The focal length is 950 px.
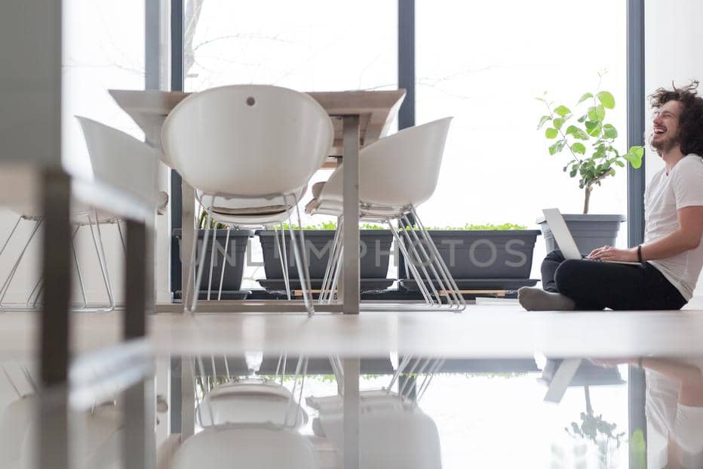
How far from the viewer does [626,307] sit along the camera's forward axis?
141 inches

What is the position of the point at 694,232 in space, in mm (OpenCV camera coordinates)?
(1283, -5, 3573)

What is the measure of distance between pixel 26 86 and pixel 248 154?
1693mm

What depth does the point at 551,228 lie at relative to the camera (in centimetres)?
393

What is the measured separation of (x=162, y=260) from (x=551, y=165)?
2338mm

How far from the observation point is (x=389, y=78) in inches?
224

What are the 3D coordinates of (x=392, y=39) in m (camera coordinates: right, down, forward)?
(0.24, -1.16, 5.71)

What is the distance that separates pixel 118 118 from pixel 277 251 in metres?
1.78

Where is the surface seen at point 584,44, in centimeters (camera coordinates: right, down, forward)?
(139, -113, 572)

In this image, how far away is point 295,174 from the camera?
2.87m

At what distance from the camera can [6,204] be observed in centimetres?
115

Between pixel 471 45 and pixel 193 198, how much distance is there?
9.70 feet

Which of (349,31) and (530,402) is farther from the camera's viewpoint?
(349,31)

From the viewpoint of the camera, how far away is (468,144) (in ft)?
18.7

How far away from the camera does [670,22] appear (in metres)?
4.79

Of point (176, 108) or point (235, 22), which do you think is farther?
point (235, 22)

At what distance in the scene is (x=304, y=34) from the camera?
576 centimetres

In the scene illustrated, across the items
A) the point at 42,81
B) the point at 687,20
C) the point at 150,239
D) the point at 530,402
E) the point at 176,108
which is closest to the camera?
the point at 530,402

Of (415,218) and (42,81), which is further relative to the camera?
(415,218)

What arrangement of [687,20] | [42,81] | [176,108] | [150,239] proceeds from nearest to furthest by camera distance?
[42,81] → [150,239] → [176,108] → [687,20]

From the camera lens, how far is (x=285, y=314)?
317 cm

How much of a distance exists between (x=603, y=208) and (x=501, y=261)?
0.81 metres

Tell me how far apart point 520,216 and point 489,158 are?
39 cm
